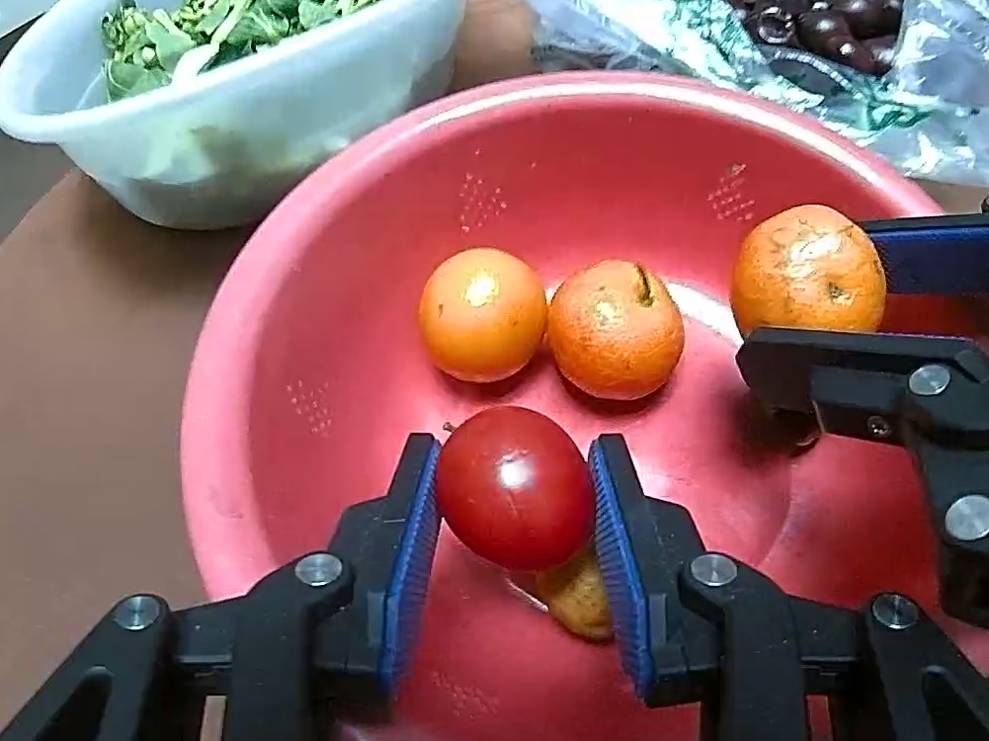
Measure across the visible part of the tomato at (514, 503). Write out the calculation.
True span: about 3.2 cm
Endpoints: (506, 407), (521, 575)
Apparent span = sqrt((521 - 506)^2 + (575 - 407)^2) = 169 px
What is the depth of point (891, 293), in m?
0.148
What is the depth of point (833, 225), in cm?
13.1
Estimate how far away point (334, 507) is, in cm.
14.0
